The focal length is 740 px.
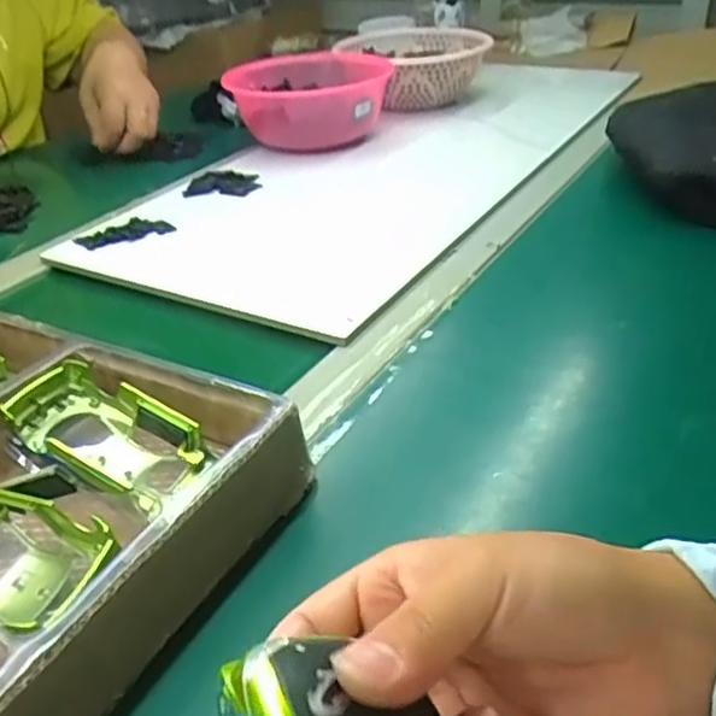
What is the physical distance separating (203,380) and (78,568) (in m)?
0.11

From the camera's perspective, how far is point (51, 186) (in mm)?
1002

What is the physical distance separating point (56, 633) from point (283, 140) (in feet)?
2.25

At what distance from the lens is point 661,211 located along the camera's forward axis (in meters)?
0.63

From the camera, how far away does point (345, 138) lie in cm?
84.1

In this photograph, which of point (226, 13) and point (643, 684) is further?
point (226, 13)

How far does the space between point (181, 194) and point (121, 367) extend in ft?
1.20

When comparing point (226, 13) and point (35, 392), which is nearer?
point (35, 392)

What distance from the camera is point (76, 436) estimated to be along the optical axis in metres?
0.41

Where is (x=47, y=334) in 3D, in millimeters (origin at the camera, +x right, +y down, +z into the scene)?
(-187, -14, 448)

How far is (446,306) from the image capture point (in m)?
0.54

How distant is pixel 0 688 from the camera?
248 mm

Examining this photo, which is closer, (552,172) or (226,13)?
(552,172)

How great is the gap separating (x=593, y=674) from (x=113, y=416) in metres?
0.29

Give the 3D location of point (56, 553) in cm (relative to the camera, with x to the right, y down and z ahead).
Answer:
(-14.0, 9.1, 34.3)

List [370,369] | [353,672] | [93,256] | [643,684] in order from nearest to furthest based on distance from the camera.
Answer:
[353,672] → [643,684] → [370,369] → [93,256]

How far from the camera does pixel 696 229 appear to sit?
629mm

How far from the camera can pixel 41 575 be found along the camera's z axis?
338 mm

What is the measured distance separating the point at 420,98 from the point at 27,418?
0.68m

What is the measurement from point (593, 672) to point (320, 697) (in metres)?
0.08

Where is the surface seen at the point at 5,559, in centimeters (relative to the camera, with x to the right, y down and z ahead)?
(-16.8, 9.6, 35.4)

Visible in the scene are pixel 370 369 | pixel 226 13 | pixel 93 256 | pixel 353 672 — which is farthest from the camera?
pixel 226 13

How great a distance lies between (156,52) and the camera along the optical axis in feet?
4.28
